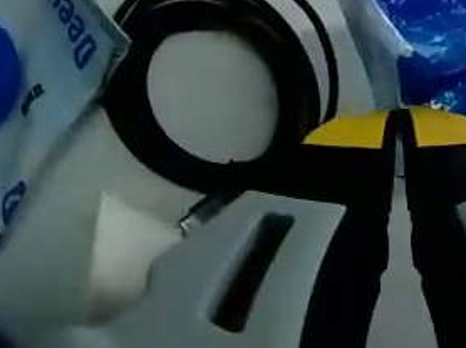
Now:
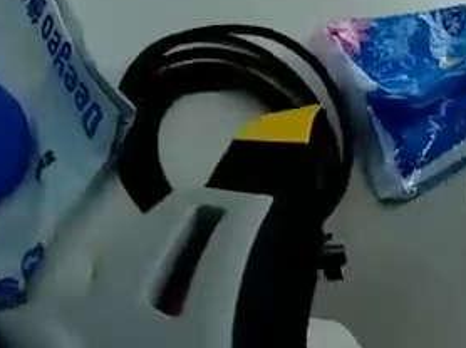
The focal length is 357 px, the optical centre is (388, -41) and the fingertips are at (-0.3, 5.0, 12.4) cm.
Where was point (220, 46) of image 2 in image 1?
out of view
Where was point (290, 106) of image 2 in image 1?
[277, 48]
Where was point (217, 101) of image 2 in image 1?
[207, 39]
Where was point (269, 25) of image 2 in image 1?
out of view
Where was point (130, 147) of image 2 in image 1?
[119, 82]
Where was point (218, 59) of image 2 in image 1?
out of view
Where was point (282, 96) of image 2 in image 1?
[268, 36]
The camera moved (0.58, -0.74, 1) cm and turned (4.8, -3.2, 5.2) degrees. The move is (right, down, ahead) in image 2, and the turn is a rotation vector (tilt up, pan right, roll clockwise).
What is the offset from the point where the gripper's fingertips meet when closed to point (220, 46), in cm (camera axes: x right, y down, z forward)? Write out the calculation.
In image 1: out of view, so can't triangulate
Depth by eye ≈ 16.2 cm
Right of the camera ≈ -8.5 cm
Down from the camera ≈ 4.4 cm
Offset = (right, down, depth) − fingertips = (-8.5, 4.4, 16.2) − (-0.3, 5.0, 12.4) = (-8.2, -0.6, 3.8) cm
Between the fingers? no
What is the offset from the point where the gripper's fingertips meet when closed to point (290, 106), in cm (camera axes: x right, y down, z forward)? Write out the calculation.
In image 1: (277, 48)
Lens distortion: too large to triangulate
Depth by eye ≈ 16.0 cm
Right of the camera ≈ -4.8 cm
Down from the camera ≈ 7.2 cm
Offset = (right, down, depth) − fingertips = (-4.8, 7.2, 16.0) − (-0.3, 5.0, 12.4) = (-4.5, 2.2, 3.6) cm
Between the fingers? no
